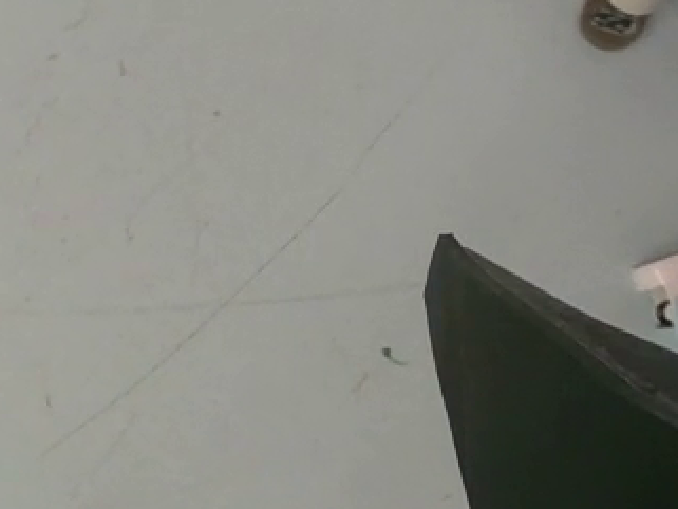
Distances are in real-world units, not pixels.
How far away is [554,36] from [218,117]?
0.522ft

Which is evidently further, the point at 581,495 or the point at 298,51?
the point at 298,51

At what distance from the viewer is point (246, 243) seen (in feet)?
1.400

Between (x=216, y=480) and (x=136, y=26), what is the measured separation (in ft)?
0.721

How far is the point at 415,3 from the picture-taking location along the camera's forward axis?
0.436m

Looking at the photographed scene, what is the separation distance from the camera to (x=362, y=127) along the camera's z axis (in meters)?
0.431

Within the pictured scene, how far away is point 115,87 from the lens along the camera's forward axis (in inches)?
17.12

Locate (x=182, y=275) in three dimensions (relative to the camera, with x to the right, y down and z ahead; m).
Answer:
(-0.074, 0.010, 0.426)

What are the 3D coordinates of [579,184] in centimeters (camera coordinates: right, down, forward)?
(10.4, -3.2, 42.7)

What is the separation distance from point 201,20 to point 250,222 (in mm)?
104

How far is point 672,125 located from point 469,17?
0.100 meters

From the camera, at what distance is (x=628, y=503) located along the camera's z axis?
9.3 cm

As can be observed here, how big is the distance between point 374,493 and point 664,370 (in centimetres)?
32.6

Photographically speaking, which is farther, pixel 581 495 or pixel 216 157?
pixel 216 157

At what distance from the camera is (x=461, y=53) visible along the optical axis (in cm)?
43.3

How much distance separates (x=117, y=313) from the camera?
425 mm

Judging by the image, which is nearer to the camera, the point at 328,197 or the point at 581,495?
the point at 581,495

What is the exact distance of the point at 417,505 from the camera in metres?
0.415

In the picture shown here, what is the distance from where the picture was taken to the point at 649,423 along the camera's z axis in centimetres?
8.9

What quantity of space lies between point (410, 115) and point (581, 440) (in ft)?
1.113

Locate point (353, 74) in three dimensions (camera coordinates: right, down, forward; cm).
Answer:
(0.6, -8.5, 43.3)
